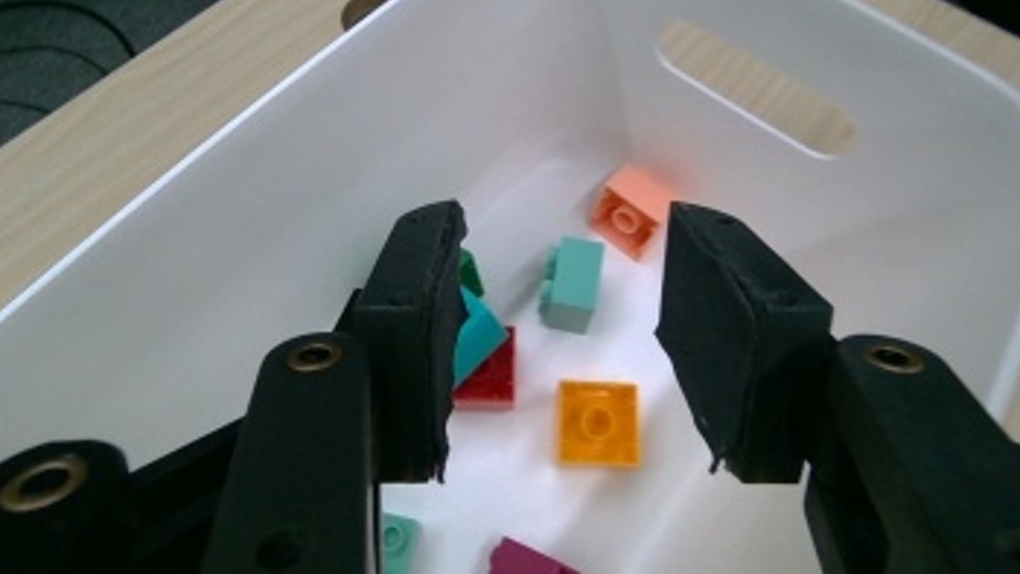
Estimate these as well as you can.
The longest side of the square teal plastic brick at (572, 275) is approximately 3.8cm.
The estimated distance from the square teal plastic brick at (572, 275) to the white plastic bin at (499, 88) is 8.3cm.
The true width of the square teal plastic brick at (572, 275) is 2.2cm.
